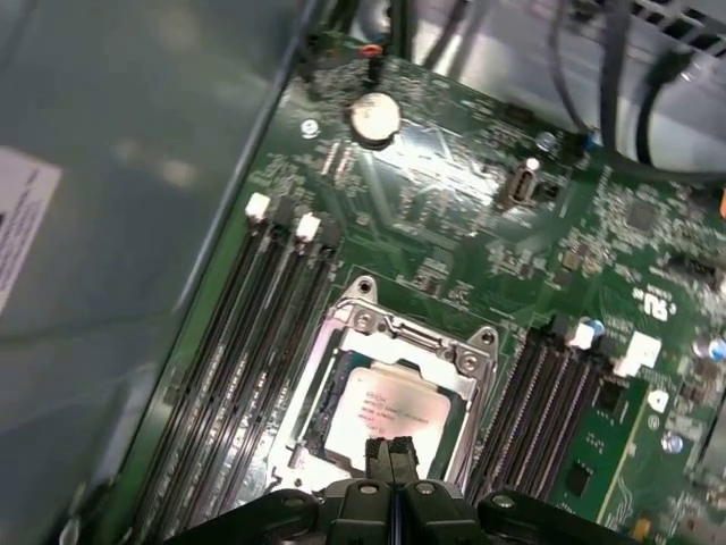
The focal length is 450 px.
Prompt: Please report the distance between the lens and the spot at pixel x=627, y=309.
Response: About 19.5 centimetres

Prompt: what depth is the cpu near x=396, y=400 at
Response: About 18.1 centimetres

Prompt: Looking at this photo, what's the depth of the spot at pixel x=420, y=225?
Response: About 19.2 centimetres

Prompt: Depth reading at the spot at pixel x=277, y=162?
Response: About 18.9 centimetres

